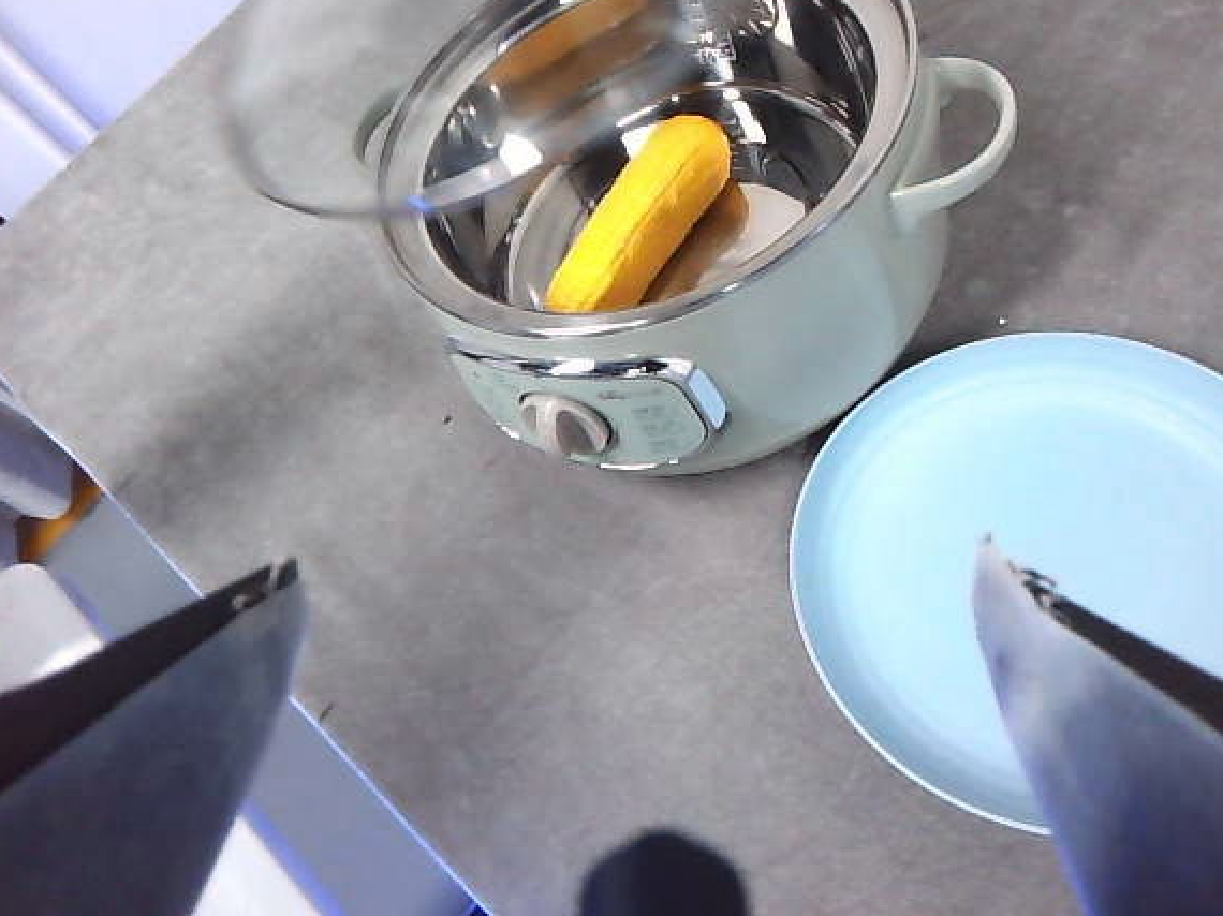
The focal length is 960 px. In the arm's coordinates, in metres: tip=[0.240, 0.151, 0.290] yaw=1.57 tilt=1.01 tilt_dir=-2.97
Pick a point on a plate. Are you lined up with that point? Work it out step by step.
Plate: at (1118, 466)
Spot straight below the gripper: (845, 901)
Error right in the picture ≈ 0.129 m
Error up in the picture ≈ 0.152 m
Picture right, in the arm's axes = (cos(yaw), sin(yaw)) = (cos(1.57), sin(1.57)) = (0.001, 1.000)
Picture up, in the arm's axes = (-sin(yaw), cos(yaw)) = (-1.000, 0.001)
Move = error right × picture right + error up × picture up = 0.129 × (0.001, 1.000) + 0.152 × (-1.000, 0.001) = (-0.152, 0.129) m
New position = tip + move = (0.240, 0.151) + (-0.152, 0.129) = (0.088, 0.280) m
Distance to move = √((-0.152)² + 0.129²) = 0.199 m
Lined up (within 0.02 m)? 0.199 ≥ 0.02, so no
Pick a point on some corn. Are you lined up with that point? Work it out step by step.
Corn: at (670, 181)
Spot straight below the gripper: (845, 901)
Error right in the picture ≈ -0.039 m
Error up in the picture ≈ 0.285 m
Picture right, in the arm's axes = (cos(yaw), sin(yaw)) = (cos(1.57), sin(1.57)) = (0.001, 1.000)
Picture up, in the arm's axes = (-sin(yaw), cos(yaw)) = (-1.000, 0.001)
Move = error right × picture right + error up × picture up = -0.039 × (0.001, 1.000) + 0.285 × (-1.000, 0.001) = (-0.285, -0.039) m
New position = tip + move = (0.240, 0.151) + (-0.285, -0.039) = (-0.045, 0.112) m
Distance to move = √((-0.285)² + (-0.039)²) = 0.288 m
Lined up (within 0.02 m)? 0.288 ≥ 0.02, so no
